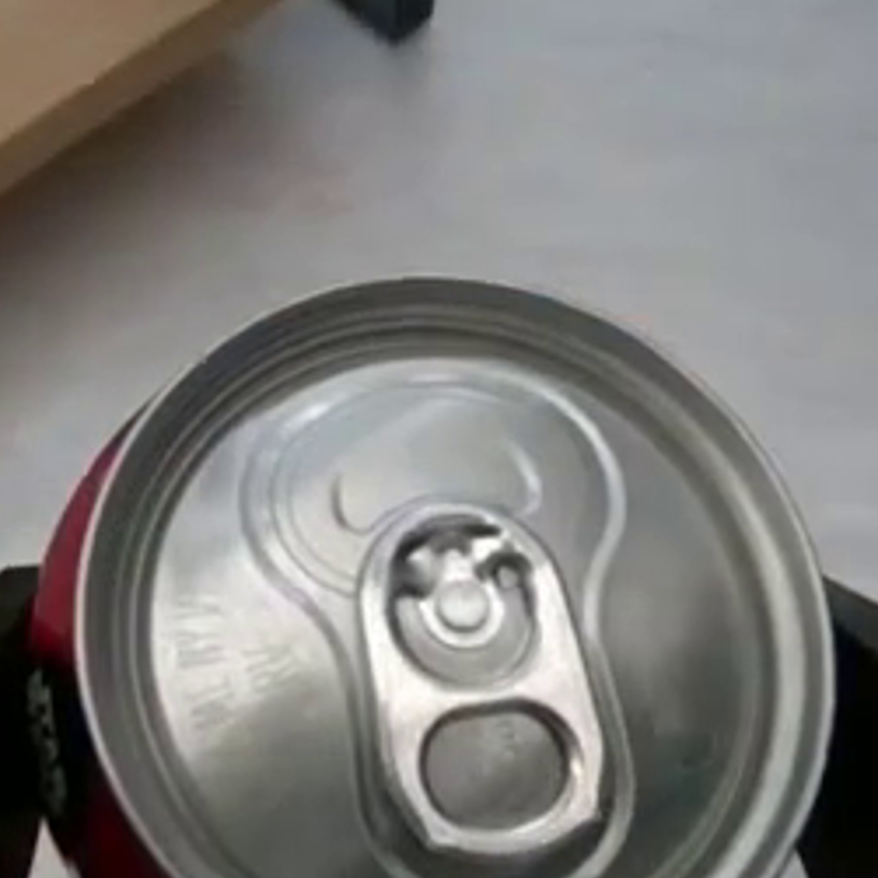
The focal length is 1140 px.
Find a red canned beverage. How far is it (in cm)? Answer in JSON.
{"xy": [432, 627], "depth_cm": 7.7}
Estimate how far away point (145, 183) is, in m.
0.26
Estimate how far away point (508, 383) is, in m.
0.09
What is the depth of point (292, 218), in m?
0.25
